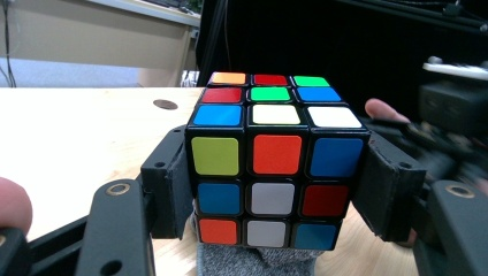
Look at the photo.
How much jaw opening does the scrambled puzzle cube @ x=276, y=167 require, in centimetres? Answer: 5.8 centimetres
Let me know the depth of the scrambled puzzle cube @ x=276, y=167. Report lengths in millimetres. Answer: 86 millimetres
